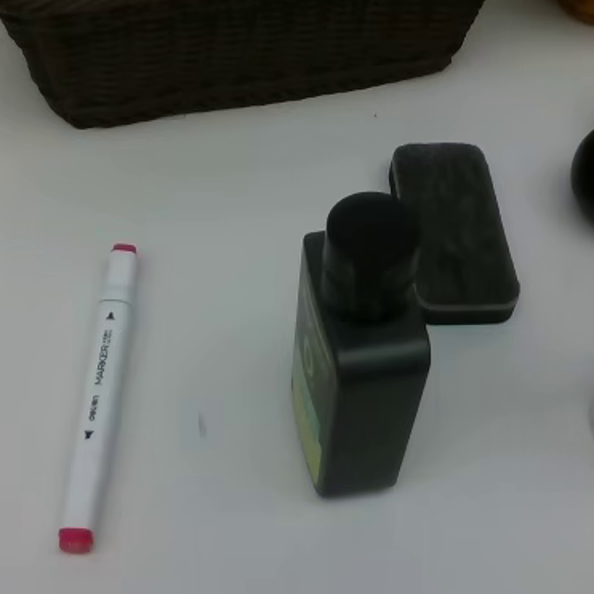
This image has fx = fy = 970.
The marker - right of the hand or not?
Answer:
no
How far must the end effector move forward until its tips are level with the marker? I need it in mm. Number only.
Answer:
261
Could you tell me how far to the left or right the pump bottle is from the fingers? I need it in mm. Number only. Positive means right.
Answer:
+23
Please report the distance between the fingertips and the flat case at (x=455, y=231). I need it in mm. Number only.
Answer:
366
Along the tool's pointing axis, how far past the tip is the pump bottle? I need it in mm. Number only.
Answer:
187
